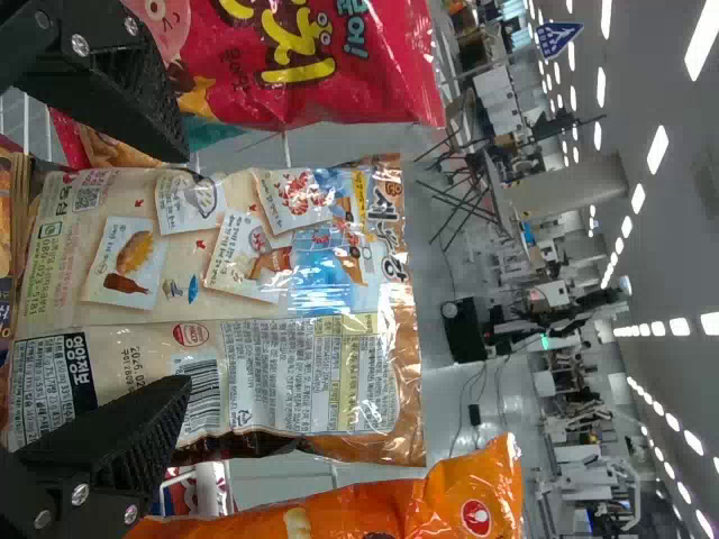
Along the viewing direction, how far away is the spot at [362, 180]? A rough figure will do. About 0.24m.
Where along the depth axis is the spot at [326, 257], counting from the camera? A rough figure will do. About 0.21m.
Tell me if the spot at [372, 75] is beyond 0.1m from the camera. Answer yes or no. Yes.
